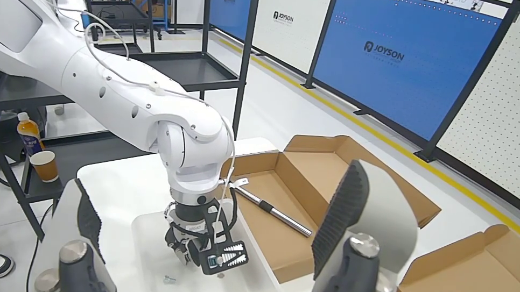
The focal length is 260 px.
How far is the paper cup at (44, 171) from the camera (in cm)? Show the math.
True span ≈ 9.7 cm
Endpoints: (41, 151), (46, 182)
Span in pixels = √((46 − 41)² + (182 − 151)²) = 31 px
Depth = focal length × true span / span in pixels = 260 × 9.7 / 31 = 81.4 cm
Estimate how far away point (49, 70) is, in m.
0.31
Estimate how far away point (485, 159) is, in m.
1.49
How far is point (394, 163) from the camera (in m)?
1.69
